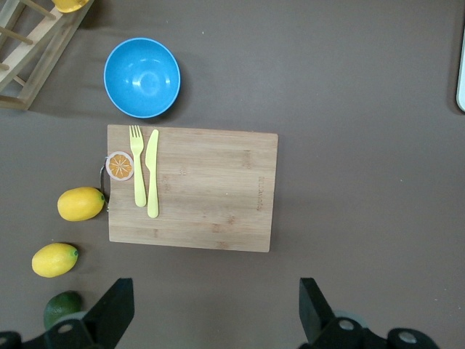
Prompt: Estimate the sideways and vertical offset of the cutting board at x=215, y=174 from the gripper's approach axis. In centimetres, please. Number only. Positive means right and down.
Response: -2.8, -3.4

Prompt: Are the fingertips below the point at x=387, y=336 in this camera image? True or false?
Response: false

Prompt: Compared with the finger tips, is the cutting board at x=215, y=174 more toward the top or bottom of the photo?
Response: top

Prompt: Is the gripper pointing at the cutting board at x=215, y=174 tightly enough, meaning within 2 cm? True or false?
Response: false

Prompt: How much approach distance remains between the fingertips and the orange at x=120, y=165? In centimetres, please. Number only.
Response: 38.8

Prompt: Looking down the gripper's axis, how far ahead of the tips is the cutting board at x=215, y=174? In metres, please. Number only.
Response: 0.387

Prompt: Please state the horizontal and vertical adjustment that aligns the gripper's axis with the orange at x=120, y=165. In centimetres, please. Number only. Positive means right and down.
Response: -21.3, -5.2

